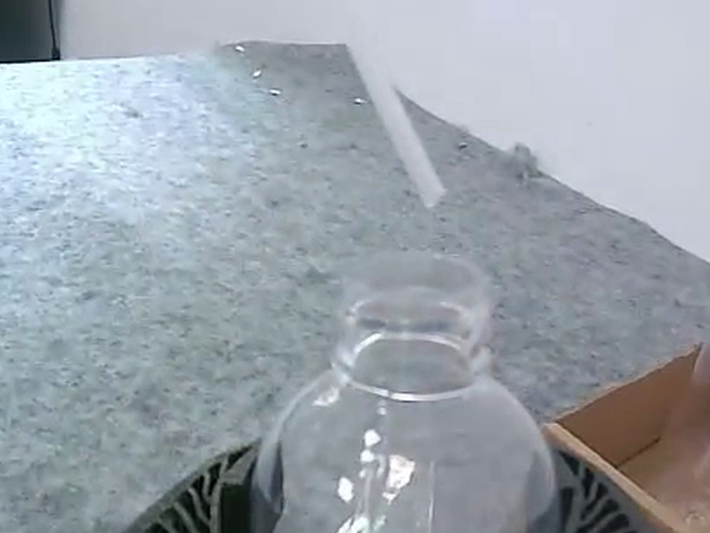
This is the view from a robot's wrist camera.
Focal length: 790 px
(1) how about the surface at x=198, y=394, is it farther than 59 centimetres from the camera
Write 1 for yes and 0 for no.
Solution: 0
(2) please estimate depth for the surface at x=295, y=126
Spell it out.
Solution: Sixty-one centimetres.
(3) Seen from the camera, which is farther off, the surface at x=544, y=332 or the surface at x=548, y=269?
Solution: The surface at x=548, y=269.
